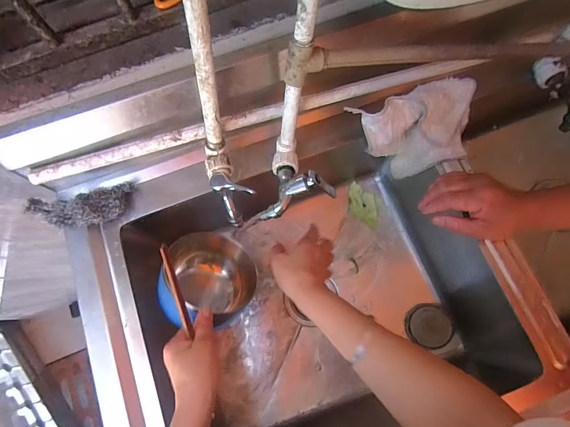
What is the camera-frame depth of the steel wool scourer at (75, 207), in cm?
49.9
